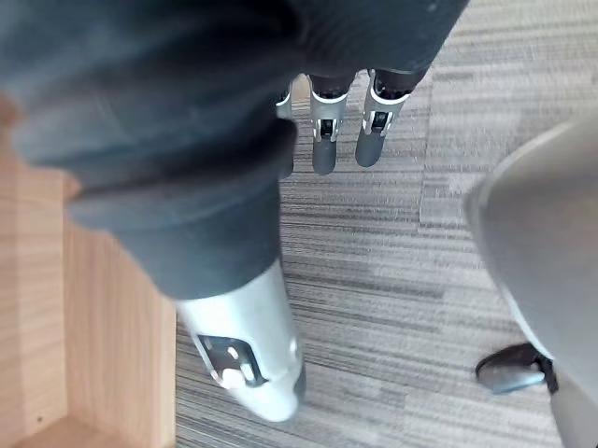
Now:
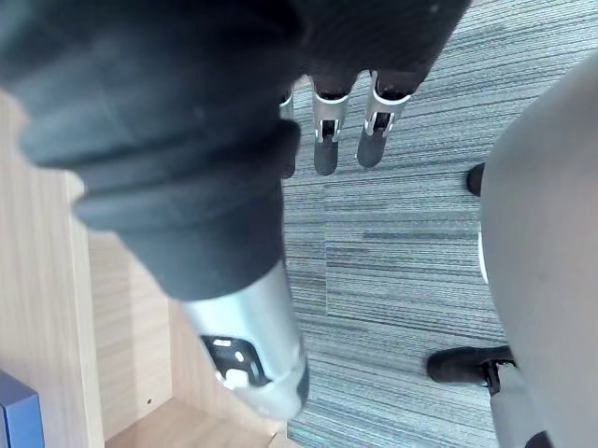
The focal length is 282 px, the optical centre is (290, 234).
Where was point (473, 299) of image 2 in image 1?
[324, 330]
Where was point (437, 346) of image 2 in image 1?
hidden
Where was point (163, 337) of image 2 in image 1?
[57, 355]
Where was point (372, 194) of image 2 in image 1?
hidden
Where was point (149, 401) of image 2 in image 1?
[39, 419]
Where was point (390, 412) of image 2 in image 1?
[260, 427]
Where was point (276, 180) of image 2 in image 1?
on the gripper
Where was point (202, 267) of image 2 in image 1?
on the gripper
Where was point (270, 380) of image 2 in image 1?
on the gripper
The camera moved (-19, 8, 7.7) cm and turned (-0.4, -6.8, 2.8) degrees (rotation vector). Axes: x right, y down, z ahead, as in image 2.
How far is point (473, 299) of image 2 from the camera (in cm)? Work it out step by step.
Same point in image 1: (324, 330)
Lens distortion: small
Without the rotation = (324, 330) rotated by (0.4, 6.8, -2.8) degrees = (363, 327)
Parallax in x = 363 - 473 = -110 px
Pixels from centre = 363 - 290 = 73 px
Depth = (focal length * move right - pixels from centre * move ahead) / parallax = (282 * (-19) - 73 * 7.7) / (-110) = (-5358 - 562.1) / (-110) = -5920.1 / (-110) = 53.8 cm
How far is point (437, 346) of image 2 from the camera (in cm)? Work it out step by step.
Same point in image 1: hidden, so can't triangulate
Depth by eye ~ 57.6 cm
